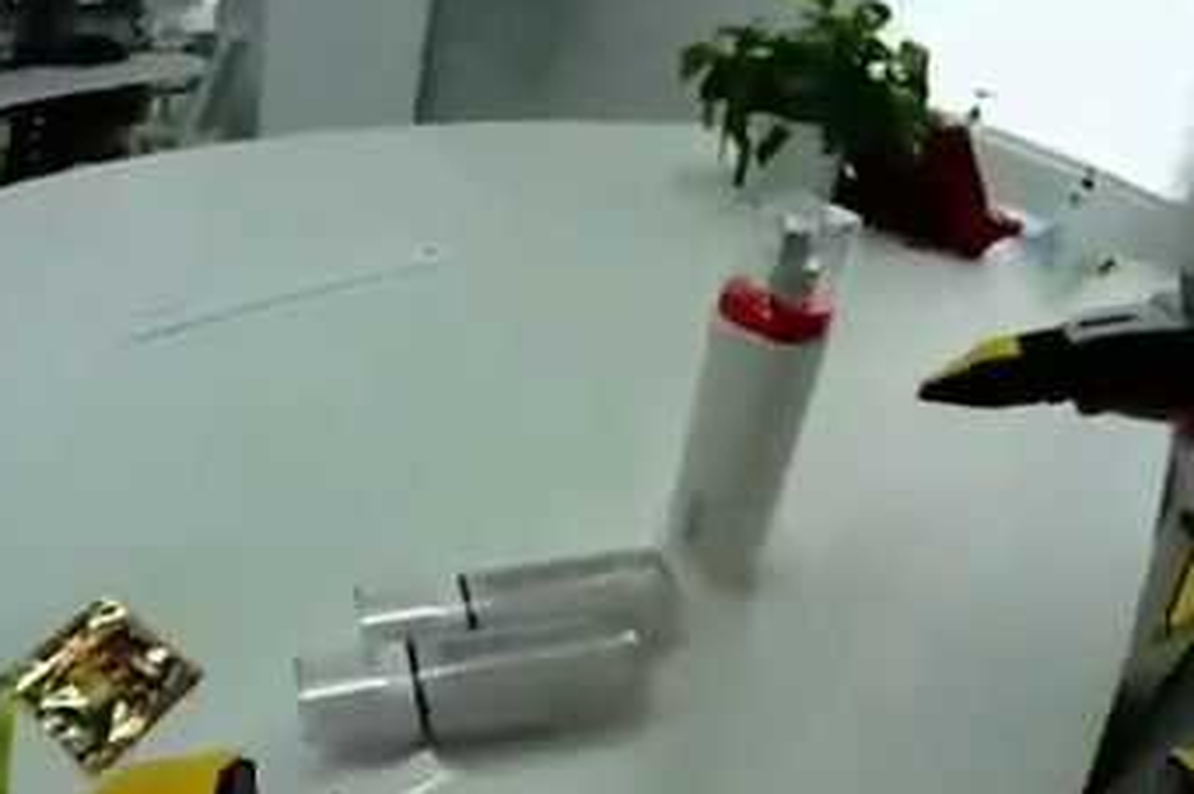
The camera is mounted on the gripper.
The real width of the bottle at (765, 348) is roughly 1.7 in.
Measured point to point, the potted plant at (824, 75) and the bottle at (765, 348) are 30.9 in apart.
Of the potted plant at (824, 75) and the bottle at (765, 348), the one nearer the lens is the bottle.
